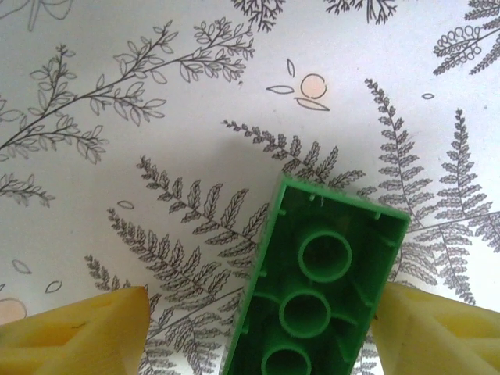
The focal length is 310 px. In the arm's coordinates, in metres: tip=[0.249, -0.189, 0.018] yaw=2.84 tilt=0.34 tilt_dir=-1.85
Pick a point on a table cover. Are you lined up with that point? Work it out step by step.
Table cover: pixel (118, 196)
Spot straight below the gripper: (258, 299)
Offset right in the picture ≈ -0.045 m
Offset up in the picture ≈ 0.032 m
Picture right, in the arm's axes = (cos(yaw), sin(yaw)) = (cos(2.84), sin(2.84)) = (-0.955, 0.297)
Picture up, in the arm's axes = (-sin(yaw), cos(yaw)) = (-0.297, -0.955)
Move = offset right · picture right + offset up · picture up = -0.045 · (-0.955, 0.297) + 0.032 · (-0.297, -0.955) = (0.033, -0.044) m
Target = tip + move = (0.249, -0.189) + (0.033, -0.044) = (0.282, -0.233) m
Length of the move = √(0.033² + (-0.044)²) = 0.055 m
Lined up (within 0.02 m)? 0.055 ≥ 0.02, so no
